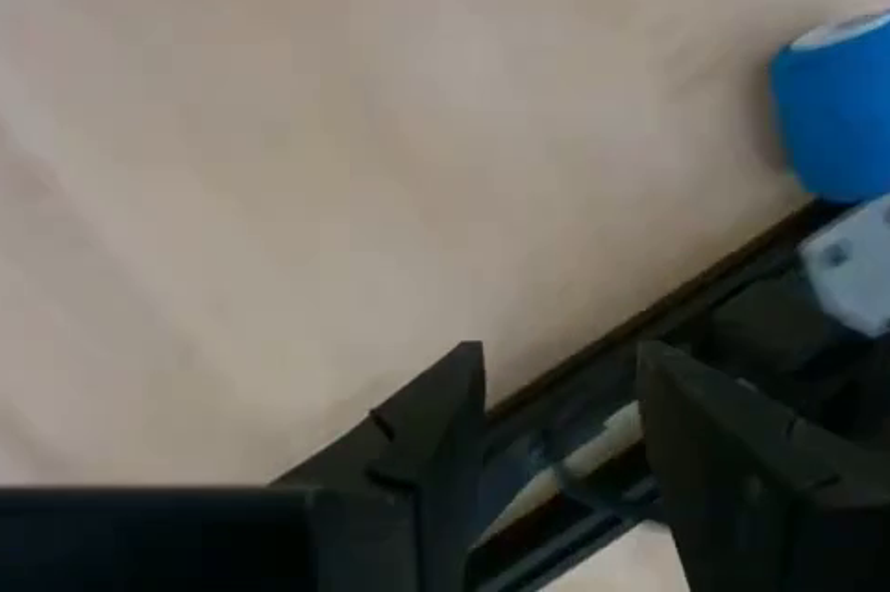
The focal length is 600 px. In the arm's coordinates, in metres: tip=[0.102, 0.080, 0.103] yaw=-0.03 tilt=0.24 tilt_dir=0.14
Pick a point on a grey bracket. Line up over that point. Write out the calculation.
Grey bracket: at (870, 259)
Going straight down, the gripper lands at: (457, 218)
Error right in the picture ≈ 0.146 m
Error up in the picture ≈ -0.015 m
Picture right, in the arm's axes = (cos(yaw), sin(yaw)) = (cos(-0.03), sin(-0.03)) = (1.000, -0.030)
Picture up, in the arm's axes = (-sin(yaw), cos(yaw)) = (0.030, 1.000)
Move = error right × picture right + error up × picture up = 0.146 × (1.000, -0.030) + (-0.015) × (0.030, 1.000) = (0.146, -0.019) m
Target = tip + move = (0.102, 0.080) + (0.146, -0.019) = (0.248, 0.061) m
Distance to move = √(0.146² + (-0.019)²) = 0.147 m
Lined up already (within 0.02 m)? 0.147 ≥ 0.02, so no
